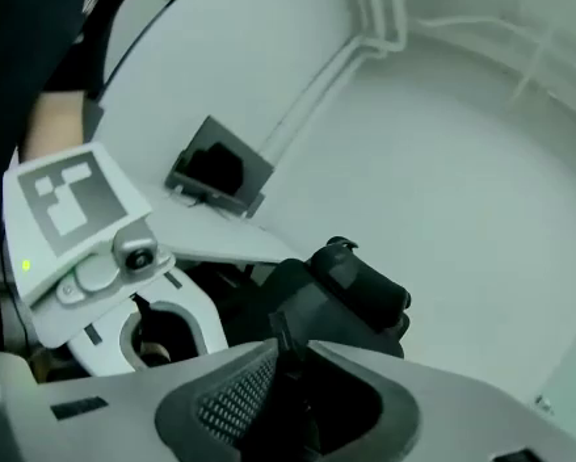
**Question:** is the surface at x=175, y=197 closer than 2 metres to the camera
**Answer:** yes

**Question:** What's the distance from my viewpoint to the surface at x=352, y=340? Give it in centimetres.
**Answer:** 56.1 centimetres

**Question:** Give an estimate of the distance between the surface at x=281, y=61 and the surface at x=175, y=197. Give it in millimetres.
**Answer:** 1243 millimetres

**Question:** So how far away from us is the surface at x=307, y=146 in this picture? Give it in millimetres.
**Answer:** 1894 millimetres

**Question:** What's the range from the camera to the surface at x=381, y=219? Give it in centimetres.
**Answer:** 156.4 centimetres

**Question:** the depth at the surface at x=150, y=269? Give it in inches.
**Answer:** 4.8 inches

